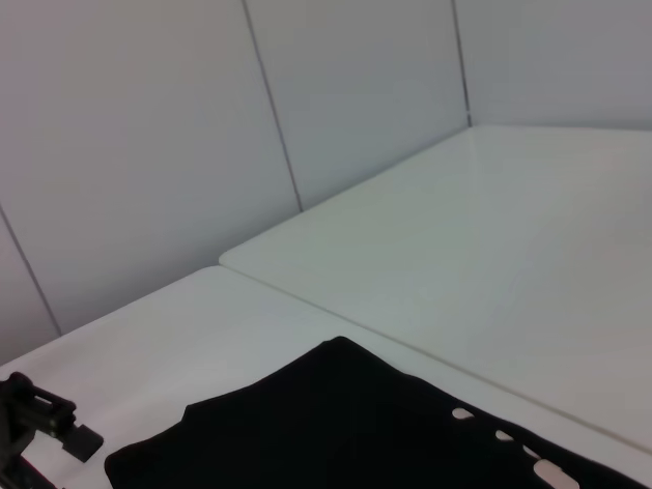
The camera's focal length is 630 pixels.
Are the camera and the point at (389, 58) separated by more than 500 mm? yes
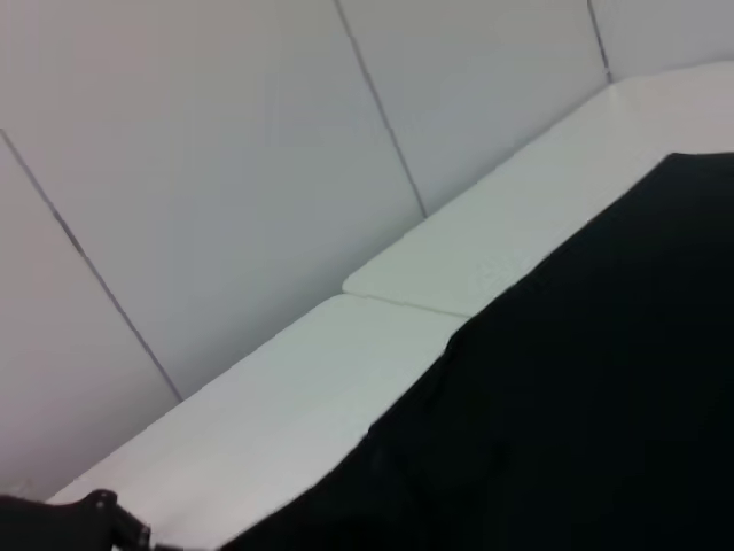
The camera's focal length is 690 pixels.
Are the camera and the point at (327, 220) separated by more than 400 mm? yes
